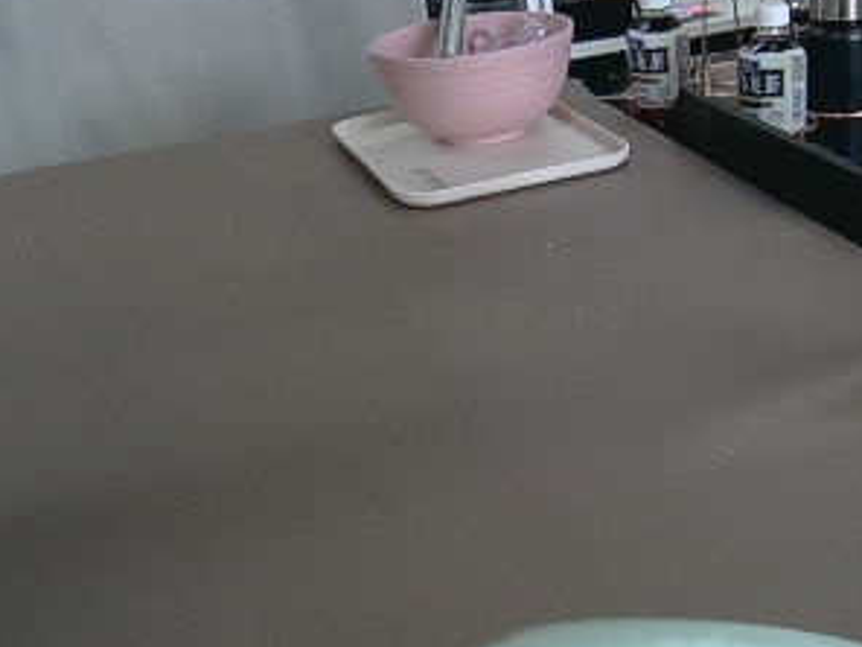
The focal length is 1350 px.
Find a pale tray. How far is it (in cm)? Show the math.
Location: (426, 173)
Edges: (363, 160), (628, 151)
Size in the image = √((628 - 363)² + (160 - 151)²) = 265 px
Physical size ≈ 25.6 cm
Distance from the camera = focal length × physical size / size in the image = 1350 × 25.6 / 265 = 130.4 cm
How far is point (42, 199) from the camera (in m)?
1.296
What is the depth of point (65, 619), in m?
0.635
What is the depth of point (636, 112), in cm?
135.1
